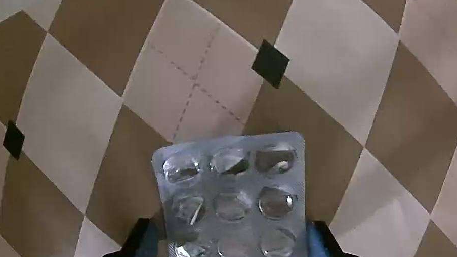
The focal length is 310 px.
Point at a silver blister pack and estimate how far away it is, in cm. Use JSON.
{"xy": [233, 195], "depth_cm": 13.0}
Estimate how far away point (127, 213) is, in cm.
13.4
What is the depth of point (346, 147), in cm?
13.1
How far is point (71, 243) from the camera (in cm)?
13.5
